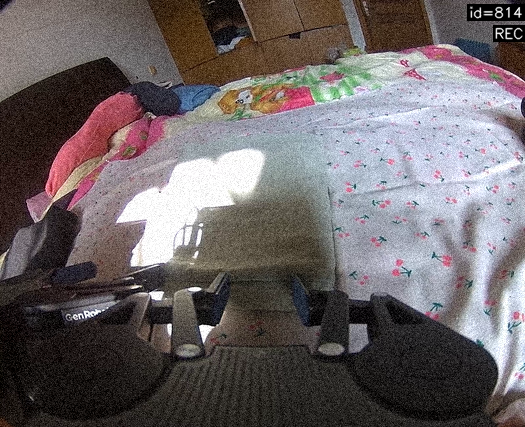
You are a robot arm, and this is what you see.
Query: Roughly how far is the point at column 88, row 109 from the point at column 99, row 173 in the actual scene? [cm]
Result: 63.6
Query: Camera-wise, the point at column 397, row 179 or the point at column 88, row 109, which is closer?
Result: point at column 397, row 179
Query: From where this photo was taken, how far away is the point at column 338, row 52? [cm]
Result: 154.0
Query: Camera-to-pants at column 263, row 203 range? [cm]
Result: 22.9
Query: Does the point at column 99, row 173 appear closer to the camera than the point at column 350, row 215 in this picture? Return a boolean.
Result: False
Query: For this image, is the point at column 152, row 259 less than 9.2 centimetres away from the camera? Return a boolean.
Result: False
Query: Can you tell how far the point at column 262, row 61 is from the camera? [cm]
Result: 188.5
